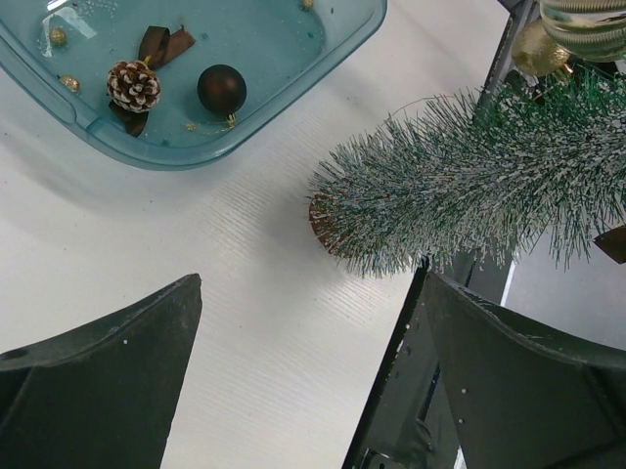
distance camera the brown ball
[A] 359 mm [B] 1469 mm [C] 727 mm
[A]
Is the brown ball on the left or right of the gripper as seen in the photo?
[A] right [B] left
[B]
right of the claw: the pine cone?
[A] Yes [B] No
[B]
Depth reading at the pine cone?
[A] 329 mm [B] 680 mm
[A]
